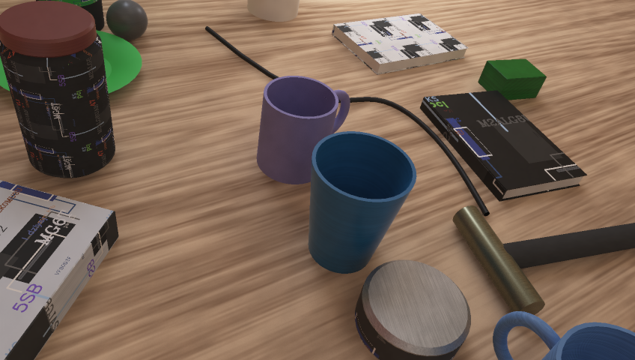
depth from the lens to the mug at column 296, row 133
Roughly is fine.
~47 centimeters
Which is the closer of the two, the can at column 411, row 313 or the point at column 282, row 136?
the can at column 411, row 313
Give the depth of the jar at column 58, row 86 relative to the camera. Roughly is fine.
~40 centimeters
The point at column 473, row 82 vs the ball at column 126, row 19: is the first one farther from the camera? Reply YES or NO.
YES
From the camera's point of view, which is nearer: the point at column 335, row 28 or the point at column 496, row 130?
the point at column 496, row 130
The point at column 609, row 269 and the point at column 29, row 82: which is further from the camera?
the point at column 609, row 269
